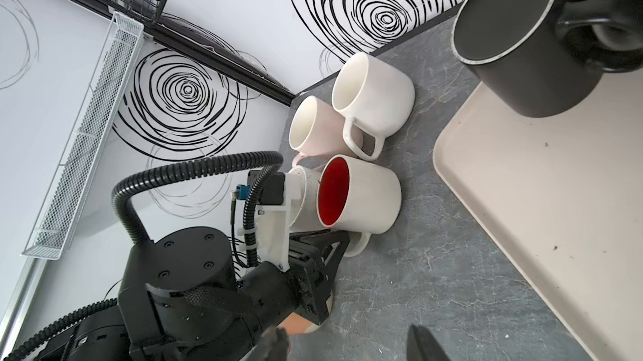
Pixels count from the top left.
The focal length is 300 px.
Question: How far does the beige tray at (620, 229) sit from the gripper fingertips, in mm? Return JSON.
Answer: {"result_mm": 221}

